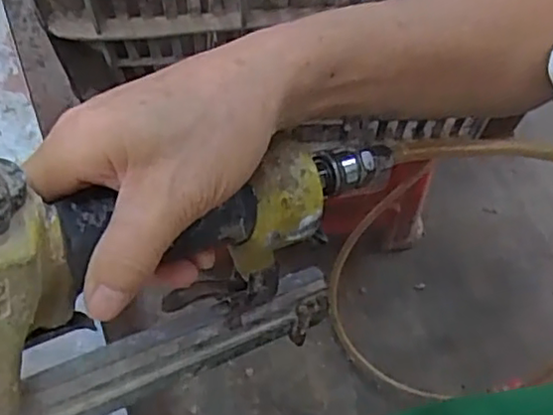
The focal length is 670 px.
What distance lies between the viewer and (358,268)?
1067mm

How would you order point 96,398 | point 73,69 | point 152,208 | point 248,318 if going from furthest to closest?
point 73,69 > point 248,318 > point 96,398 > point 152,208

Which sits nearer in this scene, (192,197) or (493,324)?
(192,197)

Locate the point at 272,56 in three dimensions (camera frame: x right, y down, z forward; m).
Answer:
(-0.002, -0.059, 0.262)

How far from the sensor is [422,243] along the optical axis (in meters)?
1.123

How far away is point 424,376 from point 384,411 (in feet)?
0.263

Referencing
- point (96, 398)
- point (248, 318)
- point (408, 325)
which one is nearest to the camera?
point (96, 398)

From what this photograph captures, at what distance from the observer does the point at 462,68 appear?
322 mm

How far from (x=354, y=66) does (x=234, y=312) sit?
0.138 metres

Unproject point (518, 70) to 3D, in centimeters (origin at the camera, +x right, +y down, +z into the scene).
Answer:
(11.7, -6.6, 33.6)

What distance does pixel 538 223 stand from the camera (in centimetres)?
115.6

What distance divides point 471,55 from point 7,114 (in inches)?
11.12

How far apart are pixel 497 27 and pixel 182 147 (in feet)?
0.572

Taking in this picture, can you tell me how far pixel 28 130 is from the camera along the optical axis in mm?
418

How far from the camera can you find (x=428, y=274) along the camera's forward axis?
110.5 cm

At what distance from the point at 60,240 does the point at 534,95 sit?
25.5 cm

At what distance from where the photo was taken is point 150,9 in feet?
1.507

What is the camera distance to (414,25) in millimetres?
307

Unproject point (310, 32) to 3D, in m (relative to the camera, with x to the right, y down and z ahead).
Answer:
(0.013, -0.071, 0.275)

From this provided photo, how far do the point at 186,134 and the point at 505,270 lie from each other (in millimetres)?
983

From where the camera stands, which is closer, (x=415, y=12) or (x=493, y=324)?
(x=415, y=12)

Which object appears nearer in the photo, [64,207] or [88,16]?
[64,207]

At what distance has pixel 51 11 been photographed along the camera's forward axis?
0.460 m
